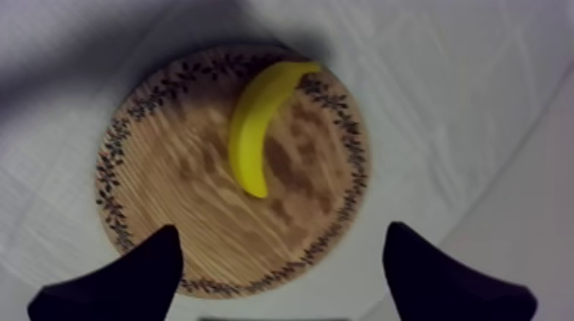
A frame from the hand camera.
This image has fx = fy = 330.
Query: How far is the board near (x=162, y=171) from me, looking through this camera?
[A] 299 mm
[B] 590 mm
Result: [A] 299 mm
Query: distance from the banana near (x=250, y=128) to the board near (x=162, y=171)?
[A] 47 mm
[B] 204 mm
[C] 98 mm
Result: [C] 98 mm
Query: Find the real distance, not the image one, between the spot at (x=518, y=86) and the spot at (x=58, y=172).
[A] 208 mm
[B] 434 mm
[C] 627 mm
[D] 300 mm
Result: [C] 627 mm
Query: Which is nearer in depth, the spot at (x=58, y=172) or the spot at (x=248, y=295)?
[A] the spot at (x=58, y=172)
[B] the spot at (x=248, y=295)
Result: [A] the spot at (x=58, y=172)
